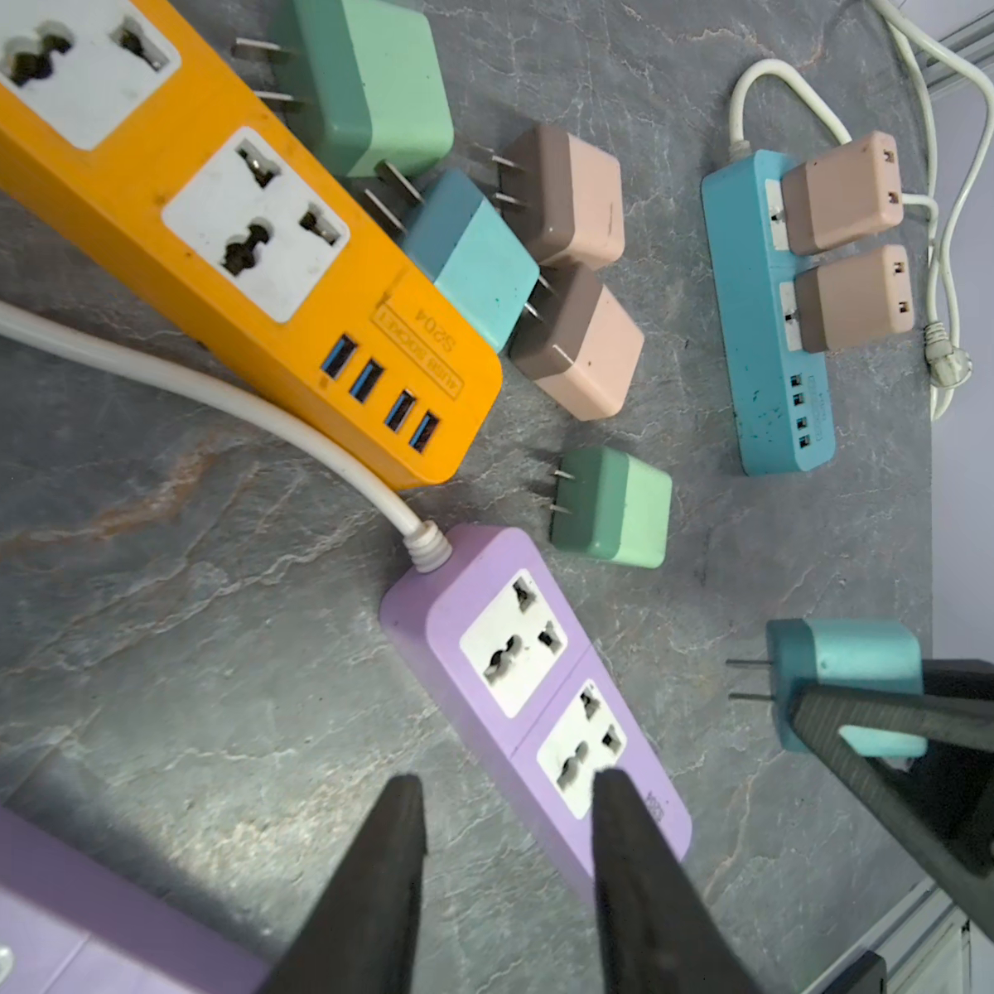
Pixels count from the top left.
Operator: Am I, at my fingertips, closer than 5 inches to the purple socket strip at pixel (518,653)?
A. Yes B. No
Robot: A. Yes
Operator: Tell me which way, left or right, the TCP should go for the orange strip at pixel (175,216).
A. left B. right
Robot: A. left
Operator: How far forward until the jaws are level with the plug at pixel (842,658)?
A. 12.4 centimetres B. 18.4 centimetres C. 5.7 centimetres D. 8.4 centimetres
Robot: D. 8.4 centimetres
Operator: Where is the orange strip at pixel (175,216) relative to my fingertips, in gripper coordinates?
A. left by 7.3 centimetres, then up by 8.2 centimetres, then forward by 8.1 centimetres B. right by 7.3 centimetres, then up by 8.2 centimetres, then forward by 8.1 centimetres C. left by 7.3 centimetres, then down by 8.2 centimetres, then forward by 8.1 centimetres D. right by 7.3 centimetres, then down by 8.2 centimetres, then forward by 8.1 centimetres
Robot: A. left by 7.3 centimetres, then up by 8.2 centimetres, then forward by 8.1 centimetres
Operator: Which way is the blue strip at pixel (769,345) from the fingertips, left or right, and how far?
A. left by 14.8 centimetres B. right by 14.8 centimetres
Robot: B. right by 14.8 centimetres
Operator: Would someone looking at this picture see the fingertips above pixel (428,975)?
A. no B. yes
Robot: B. yes
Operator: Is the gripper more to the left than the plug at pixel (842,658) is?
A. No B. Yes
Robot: B. Yes
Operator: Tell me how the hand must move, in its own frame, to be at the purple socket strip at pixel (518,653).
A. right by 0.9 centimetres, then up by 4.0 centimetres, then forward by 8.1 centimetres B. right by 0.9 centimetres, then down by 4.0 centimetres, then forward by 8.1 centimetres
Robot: B. right by 0.9 centimetres, then down by 4.0 centimetres, then forward by 8.1 centimetres
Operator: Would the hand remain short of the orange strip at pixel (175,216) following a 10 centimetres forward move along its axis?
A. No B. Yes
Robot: A. No
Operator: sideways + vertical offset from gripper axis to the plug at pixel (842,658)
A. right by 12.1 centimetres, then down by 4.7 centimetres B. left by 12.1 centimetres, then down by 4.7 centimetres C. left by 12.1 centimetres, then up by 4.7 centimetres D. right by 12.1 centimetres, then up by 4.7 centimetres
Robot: A. right by 12.1 centimetres, then down by 4.7 centimetres
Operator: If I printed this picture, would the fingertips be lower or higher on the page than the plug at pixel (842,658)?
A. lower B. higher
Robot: A. lower
